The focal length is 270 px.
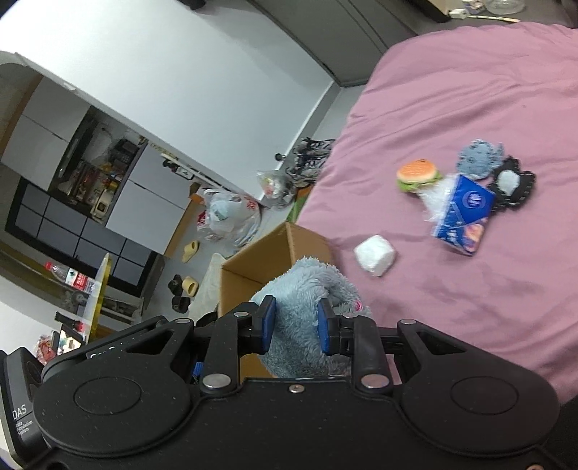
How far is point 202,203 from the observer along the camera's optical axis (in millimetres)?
1734

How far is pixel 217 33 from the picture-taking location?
99.7cm

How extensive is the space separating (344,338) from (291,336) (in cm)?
4.7

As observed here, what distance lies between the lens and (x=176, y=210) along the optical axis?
2.218m

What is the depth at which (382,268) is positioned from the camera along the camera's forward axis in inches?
12.04

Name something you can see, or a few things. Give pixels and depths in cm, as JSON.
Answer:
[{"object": "plush burger", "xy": [417, 175], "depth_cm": 29.6}, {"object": "box", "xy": [260, 263], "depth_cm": 40.4}, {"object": "pink bed", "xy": [469, 90], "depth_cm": 29.4}, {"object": "blue tissue pack", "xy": [464, 214], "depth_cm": 22.6}, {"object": "small blue-grey plush", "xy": [476, 159], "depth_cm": 25.4}]

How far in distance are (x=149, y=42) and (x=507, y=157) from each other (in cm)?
135.5

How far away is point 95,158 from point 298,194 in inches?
84.29

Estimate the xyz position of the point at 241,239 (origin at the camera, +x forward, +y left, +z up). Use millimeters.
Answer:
(1410, 298, -9)

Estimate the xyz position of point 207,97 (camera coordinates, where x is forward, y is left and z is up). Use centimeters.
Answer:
(109.4, 42.3, 65.7)

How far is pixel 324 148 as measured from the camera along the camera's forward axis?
3.858ft

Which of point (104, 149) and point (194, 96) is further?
point (104, 149)

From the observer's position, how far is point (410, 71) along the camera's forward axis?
40.2 cm

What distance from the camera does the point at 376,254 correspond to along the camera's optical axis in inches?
11.98

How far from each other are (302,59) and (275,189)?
2.588ft

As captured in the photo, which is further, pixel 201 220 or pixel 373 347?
pixel 201 220

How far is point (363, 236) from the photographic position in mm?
358

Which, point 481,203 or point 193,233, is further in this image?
point 193,233
